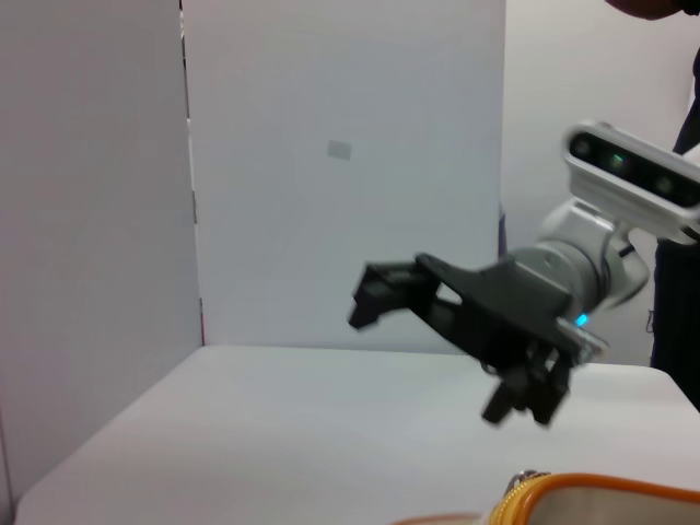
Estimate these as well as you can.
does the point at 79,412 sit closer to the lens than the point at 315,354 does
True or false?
True.
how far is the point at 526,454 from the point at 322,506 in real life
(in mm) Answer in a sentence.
The point at 322,506 and the point at 526,454 are 204 mm apart.
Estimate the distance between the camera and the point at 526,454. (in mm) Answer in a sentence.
The z-distance from the camera to the point at 526,454 is 627 mm.
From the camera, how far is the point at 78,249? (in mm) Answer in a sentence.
The point at 78,249 has a depth from the camera of 651 mm.
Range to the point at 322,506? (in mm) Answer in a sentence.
The z-distance from the camera to the point at 322,506 is 552 mm.
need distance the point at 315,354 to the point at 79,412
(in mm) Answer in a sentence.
The vector from the point at 315,354 to the point at 79,412 has a length of 329 mm.
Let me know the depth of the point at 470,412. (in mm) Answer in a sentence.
From the lens, the point at 470,412 is about 718 mm away.
